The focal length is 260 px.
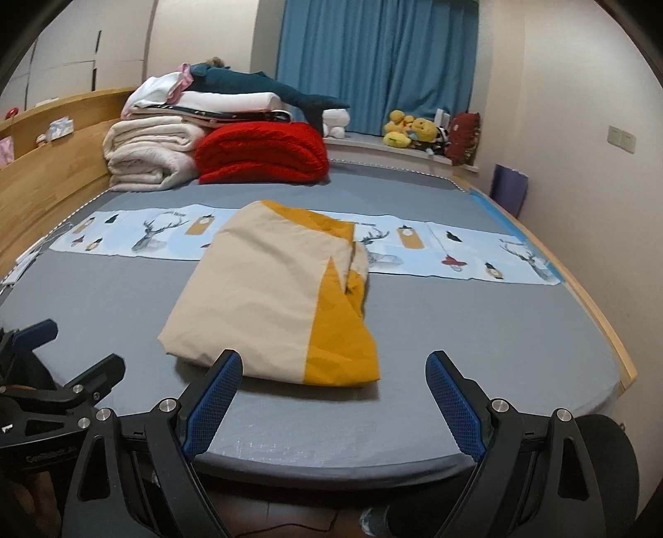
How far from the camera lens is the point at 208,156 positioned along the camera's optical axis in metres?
0.891

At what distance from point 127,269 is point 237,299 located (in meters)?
0.392

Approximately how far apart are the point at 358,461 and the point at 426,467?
0.292 ft

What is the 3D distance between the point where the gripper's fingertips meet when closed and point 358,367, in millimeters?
189

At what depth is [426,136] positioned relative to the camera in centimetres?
134.3

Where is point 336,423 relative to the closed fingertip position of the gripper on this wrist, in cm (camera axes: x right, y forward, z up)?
(0.4, 15.5, -14.2)

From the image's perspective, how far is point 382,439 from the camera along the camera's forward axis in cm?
27.0

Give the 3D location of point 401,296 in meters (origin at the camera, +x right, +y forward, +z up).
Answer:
(0.138, 0.498, -0.032)

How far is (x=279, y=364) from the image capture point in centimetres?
29.3

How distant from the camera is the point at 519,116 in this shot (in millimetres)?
1021

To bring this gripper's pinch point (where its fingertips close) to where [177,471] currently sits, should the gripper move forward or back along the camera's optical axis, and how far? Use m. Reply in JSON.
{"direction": "back", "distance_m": 0.084}

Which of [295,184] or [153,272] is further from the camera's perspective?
[295,184]

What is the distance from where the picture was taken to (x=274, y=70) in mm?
1521

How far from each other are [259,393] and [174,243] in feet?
1.635

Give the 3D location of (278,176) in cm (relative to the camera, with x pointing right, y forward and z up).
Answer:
(-22.4, 98.9, 43.6)

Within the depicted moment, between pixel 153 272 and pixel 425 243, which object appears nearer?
pixel 153 272

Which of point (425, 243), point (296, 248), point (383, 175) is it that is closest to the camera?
point (296, 248)

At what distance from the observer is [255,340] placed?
30.6 cm

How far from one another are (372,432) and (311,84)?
89.31 inches

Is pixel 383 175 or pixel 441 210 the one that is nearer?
pixel 441 210

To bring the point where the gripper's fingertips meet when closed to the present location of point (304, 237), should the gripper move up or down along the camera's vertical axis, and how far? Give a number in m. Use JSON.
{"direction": "up", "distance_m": 0.117}

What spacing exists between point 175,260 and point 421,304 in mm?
558

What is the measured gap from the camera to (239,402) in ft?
0.952

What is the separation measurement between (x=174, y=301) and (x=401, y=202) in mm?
861

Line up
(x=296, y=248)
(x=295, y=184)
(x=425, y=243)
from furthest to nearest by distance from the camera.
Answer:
1. (x=295, y=184)
2. (x=425, y=243)
3. (x=296, y=248)

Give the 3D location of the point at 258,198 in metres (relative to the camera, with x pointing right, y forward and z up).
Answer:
(-0.262, 0.858, 0.293)

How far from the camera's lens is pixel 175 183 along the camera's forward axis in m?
0.923
